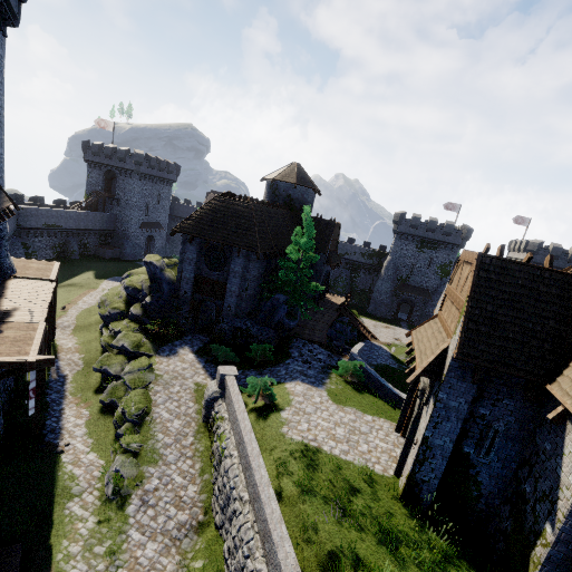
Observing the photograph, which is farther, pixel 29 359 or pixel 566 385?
pixel 29 359

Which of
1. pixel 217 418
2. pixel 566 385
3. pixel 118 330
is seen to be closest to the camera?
pixel 566 385

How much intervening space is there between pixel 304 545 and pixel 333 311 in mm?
28444

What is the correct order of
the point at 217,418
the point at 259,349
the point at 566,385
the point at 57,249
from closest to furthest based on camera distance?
the point at 566,385, the point at 217,418, the point at 259,349, the point at 57,249

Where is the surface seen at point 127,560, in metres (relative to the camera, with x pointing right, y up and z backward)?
(-5.88, -10.19, -12.55)

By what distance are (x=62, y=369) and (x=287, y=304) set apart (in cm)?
1589

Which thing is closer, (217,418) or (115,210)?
(217,418)

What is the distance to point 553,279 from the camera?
1152cm

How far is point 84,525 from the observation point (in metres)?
13.6

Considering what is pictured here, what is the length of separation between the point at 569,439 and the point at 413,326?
50.9m

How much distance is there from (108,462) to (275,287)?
1628 cm

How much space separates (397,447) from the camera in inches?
617

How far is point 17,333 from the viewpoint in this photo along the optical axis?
15366mm

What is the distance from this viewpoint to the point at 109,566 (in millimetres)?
12211

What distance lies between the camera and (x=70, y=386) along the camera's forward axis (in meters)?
22.4

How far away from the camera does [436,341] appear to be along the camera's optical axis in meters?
13.3

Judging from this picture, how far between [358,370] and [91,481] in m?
15.0

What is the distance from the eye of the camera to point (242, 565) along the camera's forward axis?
1055 cm

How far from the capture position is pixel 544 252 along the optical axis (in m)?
52.3

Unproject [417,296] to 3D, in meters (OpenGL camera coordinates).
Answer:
(21.68, -1.81, -58.64)

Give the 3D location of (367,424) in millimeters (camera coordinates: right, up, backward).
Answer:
(4020, -6859, -17122)

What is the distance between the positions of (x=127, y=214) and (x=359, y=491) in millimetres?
58787

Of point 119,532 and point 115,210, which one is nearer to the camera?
point 119,532
